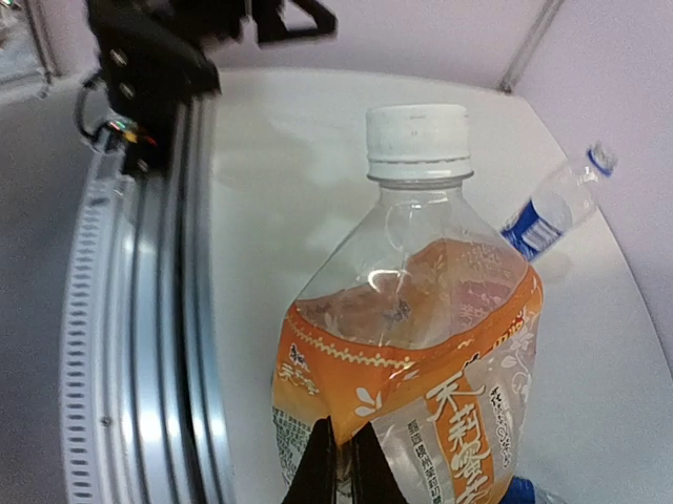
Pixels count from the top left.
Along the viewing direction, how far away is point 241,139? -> About 478 mm.
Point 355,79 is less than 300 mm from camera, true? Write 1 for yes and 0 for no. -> 0
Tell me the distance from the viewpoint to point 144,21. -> It's roughly 130 mm from the lens.
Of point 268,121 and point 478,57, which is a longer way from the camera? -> Point 478,57 is farther.
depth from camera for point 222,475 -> That's 270 mm.
